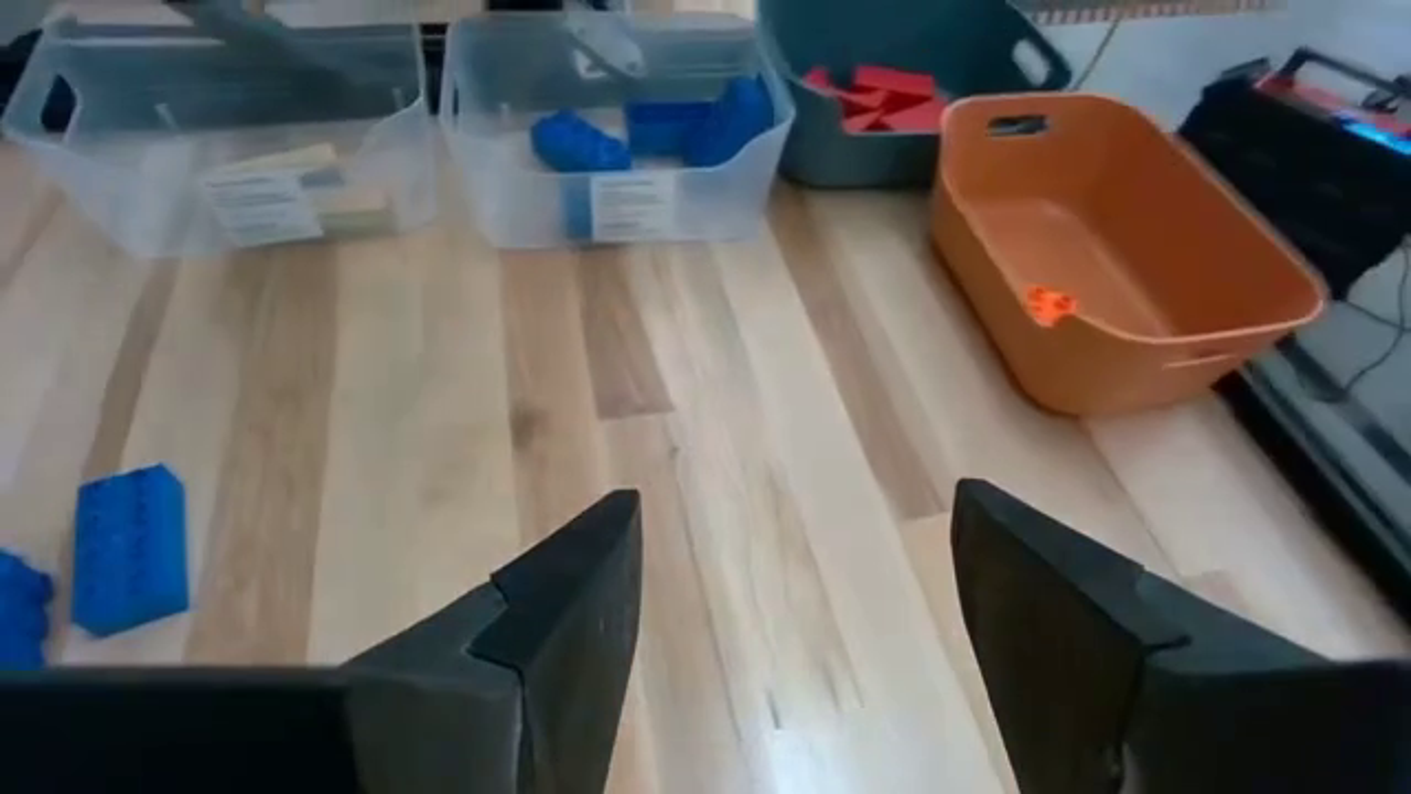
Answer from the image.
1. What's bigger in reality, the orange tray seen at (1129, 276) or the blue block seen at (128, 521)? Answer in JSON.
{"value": "orange tray"}
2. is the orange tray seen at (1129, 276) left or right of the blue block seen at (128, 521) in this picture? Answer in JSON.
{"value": "right"}
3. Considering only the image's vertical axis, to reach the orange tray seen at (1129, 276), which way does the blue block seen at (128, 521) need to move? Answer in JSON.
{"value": "up"}
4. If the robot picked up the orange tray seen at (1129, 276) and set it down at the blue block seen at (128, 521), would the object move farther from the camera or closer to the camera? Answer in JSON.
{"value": "closer"}
